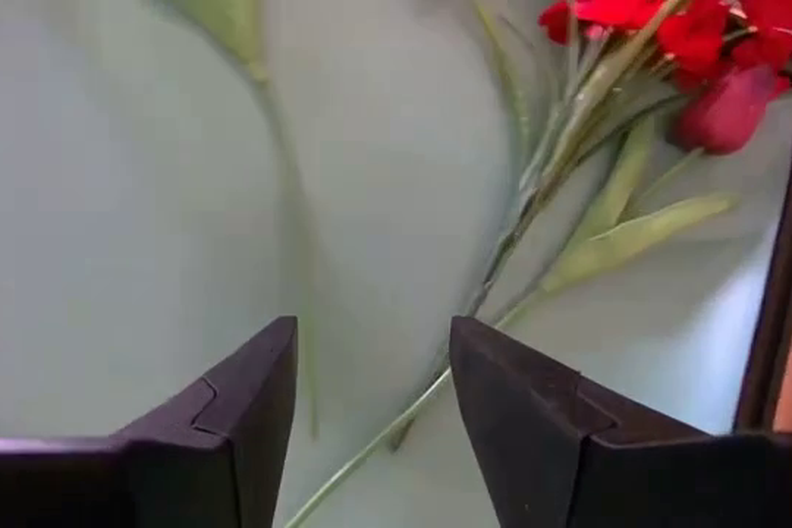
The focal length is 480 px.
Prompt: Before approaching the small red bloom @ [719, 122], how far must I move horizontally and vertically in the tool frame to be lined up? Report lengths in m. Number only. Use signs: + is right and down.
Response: 0.180, -0.037

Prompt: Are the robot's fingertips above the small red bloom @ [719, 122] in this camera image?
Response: no

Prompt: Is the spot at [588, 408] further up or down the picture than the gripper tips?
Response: down

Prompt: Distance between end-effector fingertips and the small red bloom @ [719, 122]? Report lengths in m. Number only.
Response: 0.238

